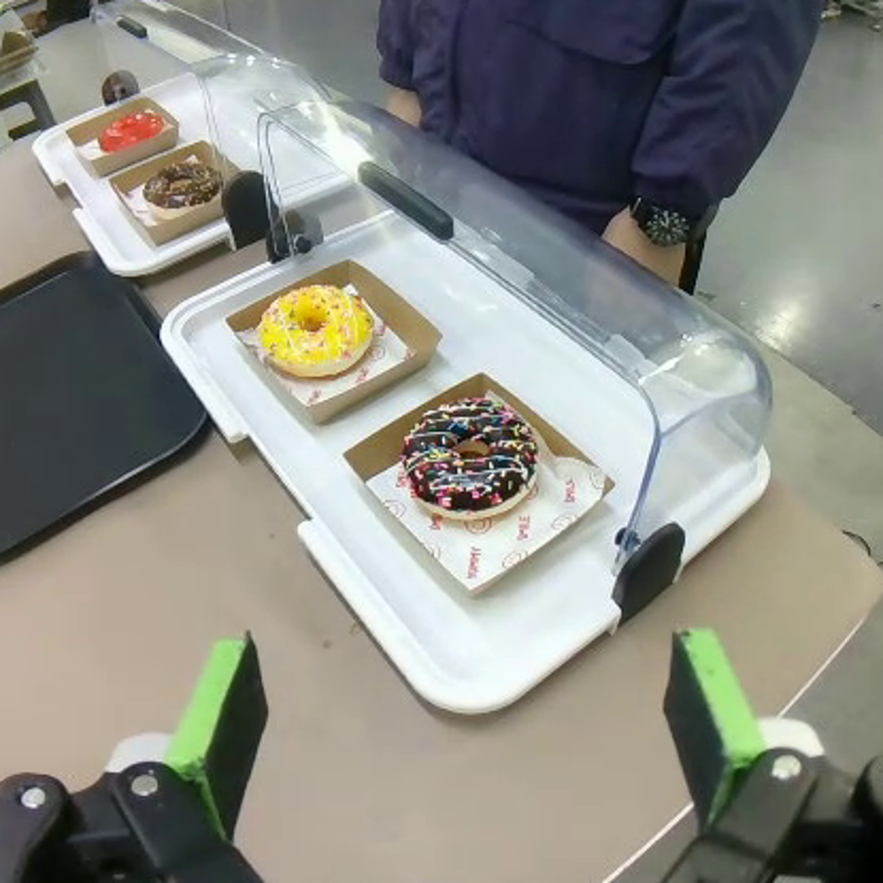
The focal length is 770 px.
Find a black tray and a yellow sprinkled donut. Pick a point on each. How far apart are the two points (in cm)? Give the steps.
Black tray: pixel (47, 403), depth ≈ 62.9 cm
Yellow sprinkled donut: pixel (313, 328), depth ≈ 63.5 cm
Offset in the image plane ≈ 25.4 cm
Depth offset = 63.5 − 62.9 = 0.6 cm
Distance = √(offset in the image plane² + depth offset²) = √(25.4² + 0.6²) = 25.4 cm
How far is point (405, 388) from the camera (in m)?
0.612
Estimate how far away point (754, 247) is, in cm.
225.2
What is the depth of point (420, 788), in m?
0.409
